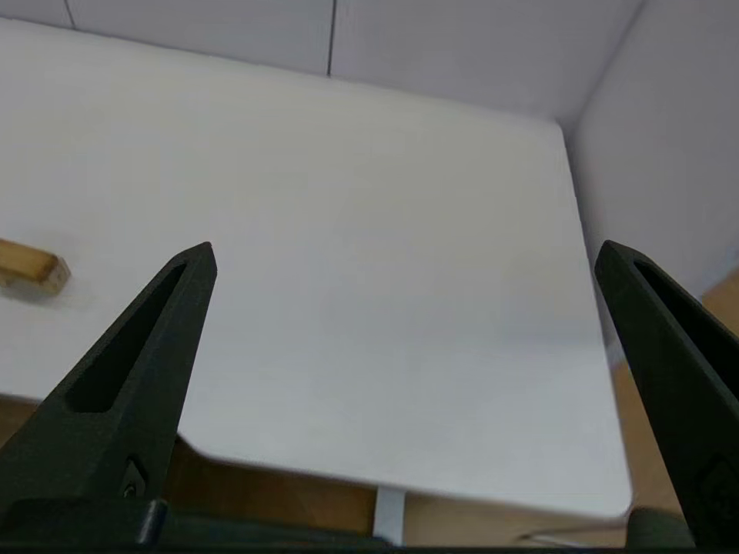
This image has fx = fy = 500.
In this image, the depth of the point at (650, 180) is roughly 21.9 inches.
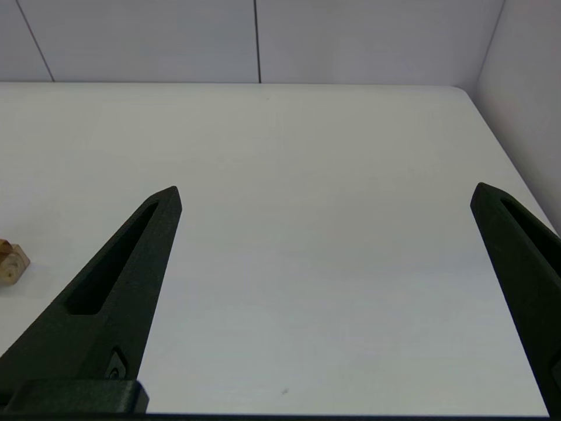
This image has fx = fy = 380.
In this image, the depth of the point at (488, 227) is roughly 4.3 inches.
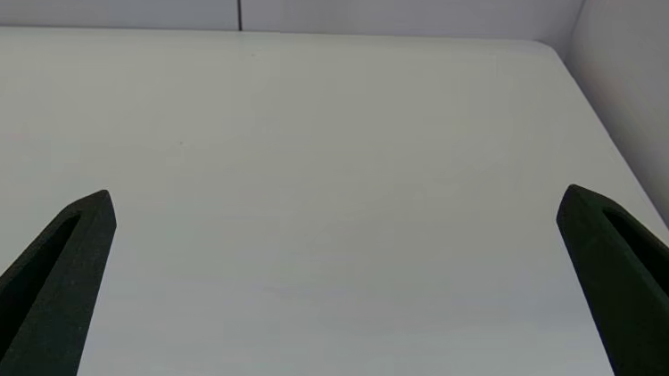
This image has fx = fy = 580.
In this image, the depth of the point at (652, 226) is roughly 18.8 inches.
